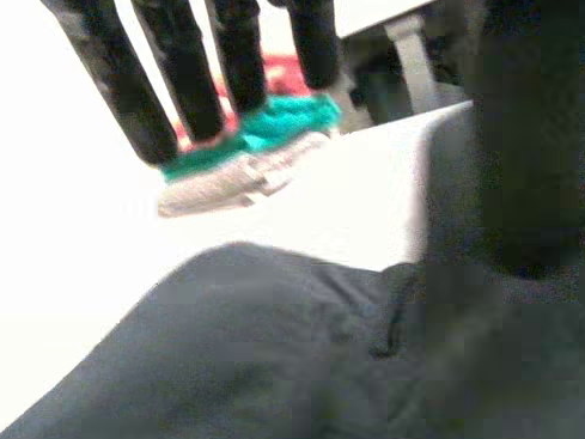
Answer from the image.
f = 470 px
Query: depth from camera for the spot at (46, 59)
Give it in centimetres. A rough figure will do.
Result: The camera is 78 centimetres from the spot at (46, 59).
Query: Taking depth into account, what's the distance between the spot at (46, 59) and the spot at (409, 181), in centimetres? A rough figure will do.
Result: Approximately 67 centimetres.
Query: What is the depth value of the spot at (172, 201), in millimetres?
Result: It's 580 millimetres away.
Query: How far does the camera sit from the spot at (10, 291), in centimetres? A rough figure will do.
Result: Roughly 65 centimetres from the viewpoint.
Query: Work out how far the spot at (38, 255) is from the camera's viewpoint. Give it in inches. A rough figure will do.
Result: 29 inches or so.
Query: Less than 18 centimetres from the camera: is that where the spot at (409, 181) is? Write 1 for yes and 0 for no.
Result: 0
